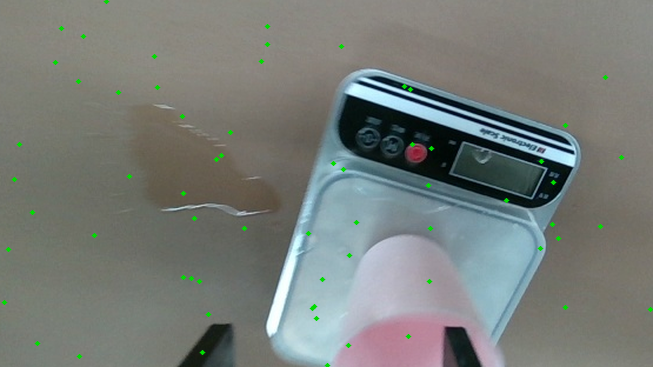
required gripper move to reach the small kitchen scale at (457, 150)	right 0.060 metres, then up 0.066 metres, then forward 0.095 metres
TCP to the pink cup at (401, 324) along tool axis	0.040 metres
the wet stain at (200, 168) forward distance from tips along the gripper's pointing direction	0.126 metres
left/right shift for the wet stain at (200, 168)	left 0.094 metres
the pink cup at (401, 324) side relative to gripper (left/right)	right
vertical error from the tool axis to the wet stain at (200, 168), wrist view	up 0.053 metres
